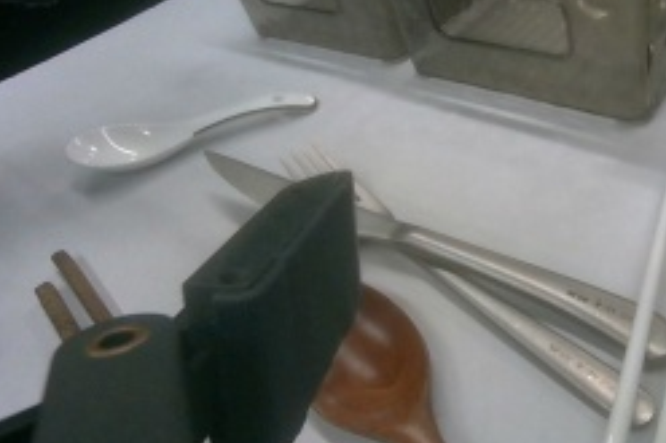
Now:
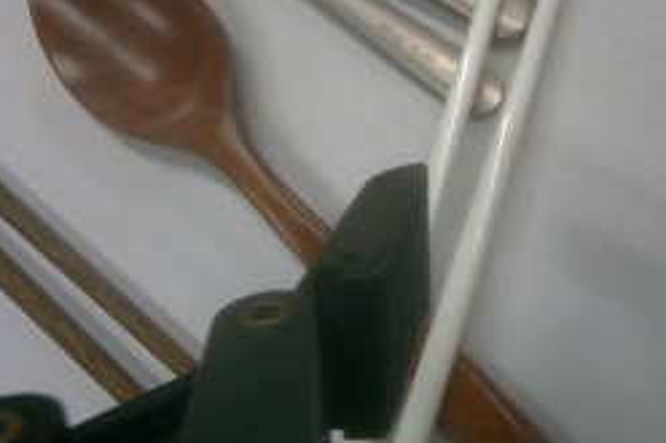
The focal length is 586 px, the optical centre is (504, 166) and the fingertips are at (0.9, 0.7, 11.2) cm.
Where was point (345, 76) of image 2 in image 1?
[517, 388]
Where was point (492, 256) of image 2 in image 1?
out of view
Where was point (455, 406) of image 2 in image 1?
out of view
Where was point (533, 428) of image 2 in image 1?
out of view
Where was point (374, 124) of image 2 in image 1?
[542, 431]
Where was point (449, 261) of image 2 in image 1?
out of view
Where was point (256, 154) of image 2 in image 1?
out of view
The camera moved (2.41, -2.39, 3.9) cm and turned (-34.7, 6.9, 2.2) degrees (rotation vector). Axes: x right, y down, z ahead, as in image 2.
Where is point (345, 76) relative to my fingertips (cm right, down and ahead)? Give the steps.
Match in image 1: (517, 388)
Lens distortion: small
With the camera's turn undone = (517, 388) rotated by (34.7, -6.9, -2.2) degrees = (446, 21)
Disparity in x = 446 - 345 = 101 px
Pixels from centre = 446 - 504 = -58 px
Depth = (focal length × move right - pixels from centre × move ahead) / disparity = (586 × 2.41 - (-58) × 3.9) / 101 = (1412.26 - (-226.2)) / 101 = 1638.46 / 101 = 16.2 cm
Right of the camera = (x - centre x) × depth / focal length = (345 - 504) × 16.2 / 586 = -4.4 cm
Down from the camera = (y - centre y) × depth / focal length = (76 - 166) × 16.2 / 586 = -2.5 cm
Offset = (right, down, depth) - fingertips = (-4.4, -2.5, 16.2) - (0.9, 0.7, 11.2) = (-5.3, -3.2, 5.0) cm
Between the fingers? no
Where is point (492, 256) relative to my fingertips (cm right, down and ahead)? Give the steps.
Match in image 1: out of view, so can't triangulate
Depth ≈ 14.2 cm
Right of the camera = (x - centre x) × depth / focal length = (492 - 504) × 14.2 / 586 = -0.3 cm
Down from the camera = (y - centre y) × depth / focal length = (256 - 166) × 14.2 / 586 = 2.2 cm
Offset = (right, down, depth) - fingertips = (-0.3, 2.2, 14.2) - (0.9, 0.7, 11.2) = (-1.2, 1.5, 3.0) cm
Between the fingers? no
